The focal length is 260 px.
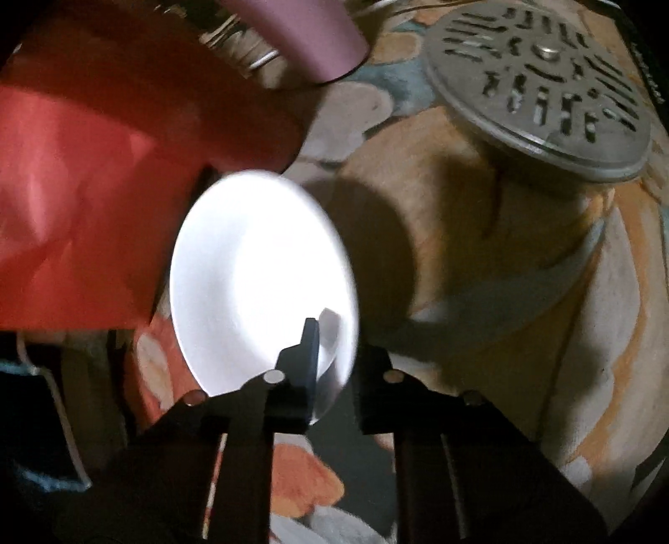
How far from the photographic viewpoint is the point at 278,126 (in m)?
0.154

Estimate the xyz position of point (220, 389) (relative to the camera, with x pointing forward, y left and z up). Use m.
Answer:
(0.131, 0.066, -0.073)

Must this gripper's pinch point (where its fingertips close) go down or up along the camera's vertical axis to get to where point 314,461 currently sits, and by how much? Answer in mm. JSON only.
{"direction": "down", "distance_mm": 94}

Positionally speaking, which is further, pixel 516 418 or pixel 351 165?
pixel 351 165

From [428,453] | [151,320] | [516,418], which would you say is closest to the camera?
[428,453]

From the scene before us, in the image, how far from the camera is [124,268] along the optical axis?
0.184m

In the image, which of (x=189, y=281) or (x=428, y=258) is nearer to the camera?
(x=428, y=258)

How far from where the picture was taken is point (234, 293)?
0.152 m

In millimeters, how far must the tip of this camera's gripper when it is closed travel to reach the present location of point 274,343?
38

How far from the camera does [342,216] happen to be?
145 millimetres

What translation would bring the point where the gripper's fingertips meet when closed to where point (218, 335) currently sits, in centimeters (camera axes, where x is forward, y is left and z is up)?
(1.9, 7.2, -0.7)

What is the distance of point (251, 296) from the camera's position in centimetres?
15.0

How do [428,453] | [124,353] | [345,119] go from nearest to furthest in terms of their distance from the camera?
1. [428,453]
2. [345,119]
3. [124,353]

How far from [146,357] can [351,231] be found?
324mm

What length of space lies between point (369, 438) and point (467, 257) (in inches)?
4.38

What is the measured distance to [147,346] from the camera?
0.265 metres

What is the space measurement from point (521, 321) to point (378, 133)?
0.130 metres

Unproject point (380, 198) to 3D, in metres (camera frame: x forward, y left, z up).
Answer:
(0.135, -0.027, 0.037)

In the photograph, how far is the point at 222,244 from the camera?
142 mm

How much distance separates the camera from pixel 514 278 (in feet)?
0.317

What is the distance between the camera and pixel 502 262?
10.0 centimetres

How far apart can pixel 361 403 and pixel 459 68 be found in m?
0.144

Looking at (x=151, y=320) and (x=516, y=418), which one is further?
(x=151, y=320)

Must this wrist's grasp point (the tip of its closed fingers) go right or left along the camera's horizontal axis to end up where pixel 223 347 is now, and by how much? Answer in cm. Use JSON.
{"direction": "left", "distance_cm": 6.9}

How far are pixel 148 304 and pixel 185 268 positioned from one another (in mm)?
164

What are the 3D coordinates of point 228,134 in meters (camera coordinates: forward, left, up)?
(0.137, 0.064, 0.083)

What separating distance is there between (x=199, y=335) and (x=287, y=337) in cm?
5.9
